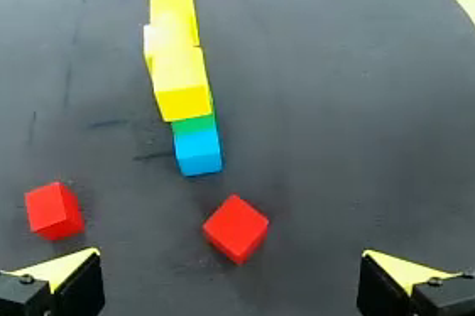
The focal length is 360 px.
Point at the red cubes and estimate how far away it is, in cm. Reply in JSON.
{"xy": [237, 225], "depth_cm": 21.4}
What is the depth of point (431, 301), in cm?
6.3
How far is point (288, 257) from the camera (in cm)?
23.0
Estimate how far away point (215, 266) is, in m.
0.229
